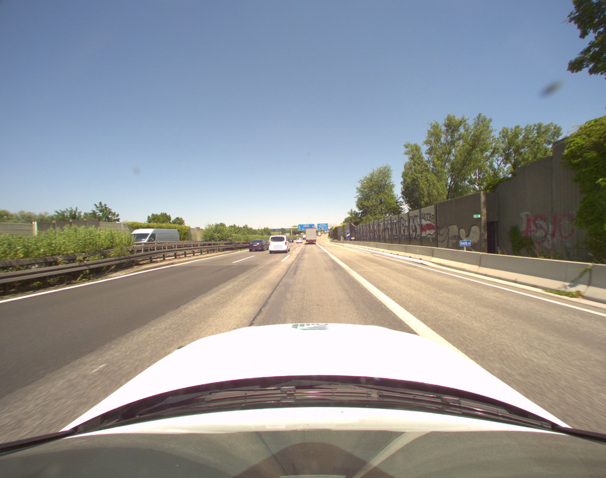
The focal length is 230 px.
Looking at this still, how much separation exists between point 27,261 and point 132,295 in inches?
187

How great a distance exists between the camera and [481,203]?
10.5 meters

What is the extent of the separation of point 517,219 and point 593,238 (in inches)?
143

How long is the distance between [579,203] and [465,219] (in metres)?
4.77

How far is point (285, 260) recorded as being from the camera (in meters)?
16.2

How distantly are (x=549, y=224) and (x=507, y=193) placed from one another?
8.13ft

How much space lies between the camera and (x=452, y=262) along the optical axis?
1065 cm

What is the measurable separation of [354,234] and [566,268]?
34.7 meters

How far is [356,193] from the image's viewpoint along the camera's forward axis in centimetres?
4616

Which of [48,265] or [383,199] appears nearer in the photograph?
[48,265]

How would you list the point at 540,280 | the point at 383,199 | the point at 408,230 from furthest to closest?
the point at 383,199 > the point at 408,230 > the point at 540,280

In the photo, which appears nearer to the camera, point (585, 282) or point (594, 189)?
point (585, 282)

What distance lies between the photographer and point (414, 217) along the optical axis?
57.0 feet

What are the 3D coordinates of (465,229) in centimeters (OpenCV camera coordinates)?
(809, -42, 1157)

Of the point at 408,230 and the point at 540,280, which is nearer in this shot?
the point at 540,280

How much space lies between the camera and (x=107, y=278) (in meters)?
10.3

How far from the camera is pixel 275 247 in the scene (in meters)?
21.8

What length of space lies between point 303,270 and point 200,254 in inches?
571

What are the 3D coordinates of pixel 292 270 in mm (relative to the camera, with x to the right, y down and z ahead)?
(-726, 1559, 10809)

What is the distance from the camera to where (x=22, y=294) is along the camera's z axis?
7416 mm

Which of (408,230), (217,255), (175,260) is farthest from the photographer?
(217,255)

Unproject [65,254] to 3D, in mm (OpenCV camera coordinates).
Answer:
(-9731, 661, 9135)

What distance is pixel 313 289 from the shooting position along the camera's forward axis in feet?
22.3
